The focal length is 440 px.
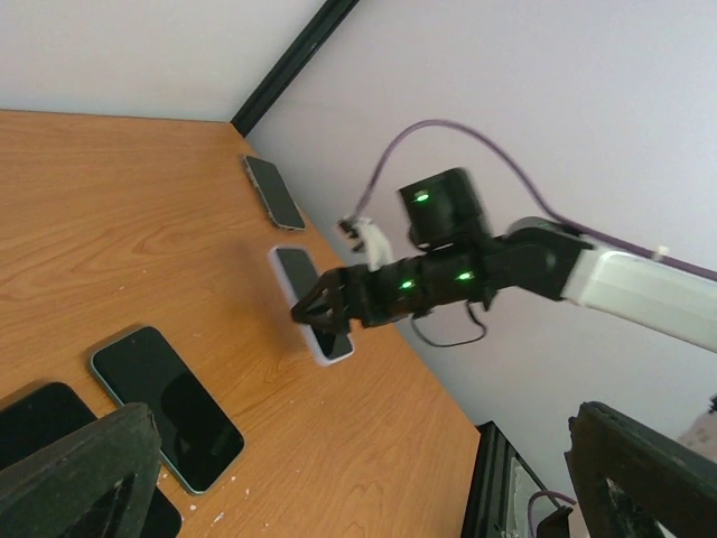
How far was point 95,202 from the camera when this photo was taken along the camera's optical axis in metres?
0.46

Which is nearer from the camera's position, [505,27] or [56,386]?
[56,386]

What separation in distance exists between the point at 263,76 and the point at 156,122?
22.5cm

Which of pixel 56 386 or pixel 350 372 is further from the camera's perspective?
pixel 350 372

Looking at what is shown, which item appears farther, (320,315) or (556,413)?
(556,413)

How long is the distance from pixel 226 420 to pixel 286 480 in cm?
8.5

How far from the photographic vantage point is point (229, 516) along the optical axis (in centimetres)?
36.4

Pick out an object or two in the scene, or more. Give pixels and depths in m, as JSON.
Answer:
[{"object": "spare phone", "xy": [275, 189], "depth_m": 0.726}]

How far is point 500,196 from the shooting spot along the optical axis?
70.0cm

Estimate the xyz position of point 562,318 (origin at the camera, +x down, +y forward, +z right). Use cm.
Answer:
(8.0, 71.5, 34.1)

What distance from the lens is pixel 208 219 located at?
576 millimetres

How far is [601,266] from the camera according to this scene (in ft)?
1.16

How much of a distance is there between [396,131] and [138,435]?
70.5 cm

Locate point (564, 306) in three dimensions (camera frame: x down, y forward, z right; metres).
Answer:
(0.059, 0.709, 0.340)

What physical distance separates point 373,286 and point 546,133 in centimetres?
40.8

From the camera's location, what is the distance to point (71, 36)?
434mm

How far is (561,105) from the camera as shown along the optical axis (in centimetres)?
63.5

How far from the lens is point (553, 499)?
2.585 ft
